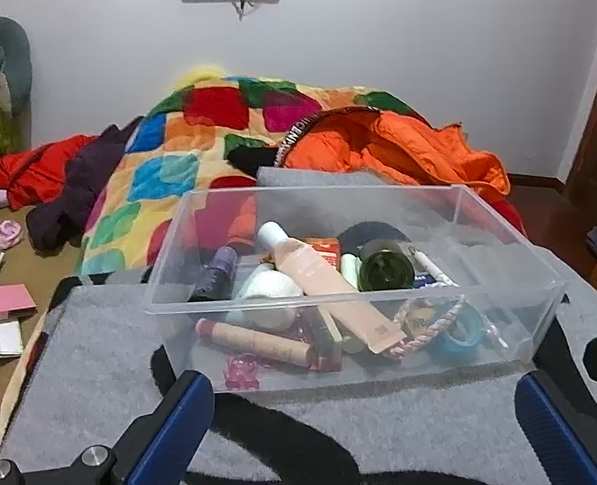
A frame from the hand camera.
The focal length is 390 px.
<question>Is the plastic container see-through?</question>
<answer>Yes, the plastic container is see-through.</answer>
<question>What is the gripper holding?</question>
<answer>Nothing</answer>
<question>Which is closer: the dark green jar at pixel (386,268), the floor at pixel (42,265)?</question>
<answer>dark green jar</answer>
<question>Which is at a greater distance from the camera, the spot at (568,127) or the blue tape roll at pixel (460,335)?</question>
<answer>spot at (568,127)</answer>
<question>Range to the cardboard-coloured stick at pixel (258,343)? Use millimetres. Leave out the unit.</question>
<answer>207</answer>
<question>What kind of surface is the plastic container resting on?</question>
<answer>It is resting on a grey and black fabric surface.</answer>
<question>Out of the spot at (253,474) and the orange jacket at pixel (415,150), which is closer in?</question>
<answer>spot at (253,474)</answer>
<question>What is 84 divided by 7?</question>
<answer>84 divided by 7 is 12.</answer>
